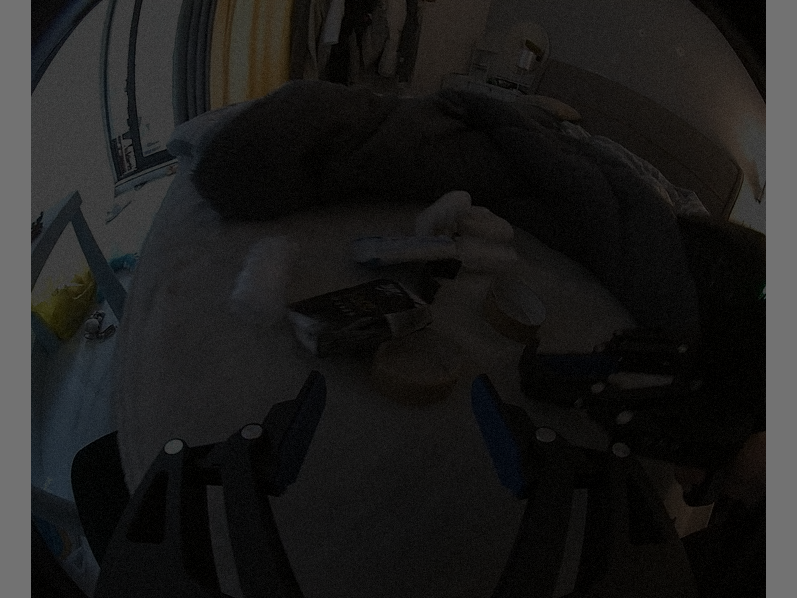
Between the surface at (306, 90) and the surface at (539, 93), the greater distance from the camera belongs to the surface at (539, 93).
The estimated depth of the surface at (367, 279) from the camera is 21.7 centimetres.
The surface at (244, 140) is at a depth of 18.1 centimetres.
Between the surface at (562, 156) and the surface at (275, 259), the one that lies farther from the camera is the surface at (562, 156).
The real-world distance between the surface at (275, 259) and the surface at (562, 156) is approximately 33.6 centimetres.
